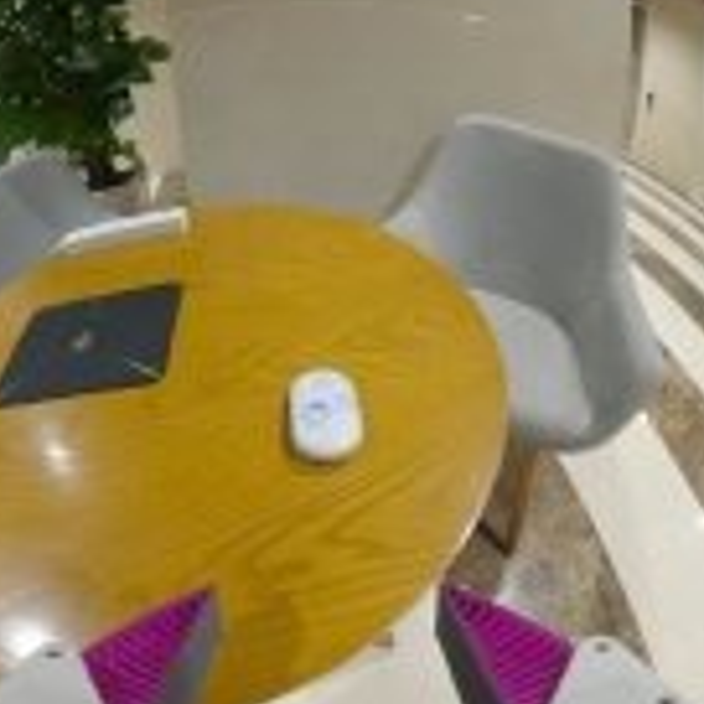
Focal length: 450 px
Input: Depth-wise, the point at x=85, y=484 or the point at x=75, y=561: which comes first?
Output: point at x=75, y=561
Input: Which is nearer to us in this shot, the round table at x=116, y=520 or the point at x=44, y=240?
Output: round table at x=116, y=520
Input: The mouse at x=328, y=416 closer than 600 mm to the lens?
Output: yes
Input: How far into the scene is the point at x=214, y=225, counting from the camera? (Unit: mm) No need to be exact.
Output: 743
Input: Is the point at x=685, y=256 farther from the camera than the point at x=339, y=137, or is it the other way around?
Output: point at x=685, y=256
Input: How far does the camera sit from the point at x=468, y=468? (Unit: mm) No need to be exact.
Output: 378
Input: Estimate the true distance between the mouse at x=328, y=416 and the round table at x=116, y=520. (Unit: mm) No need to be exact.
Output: 205
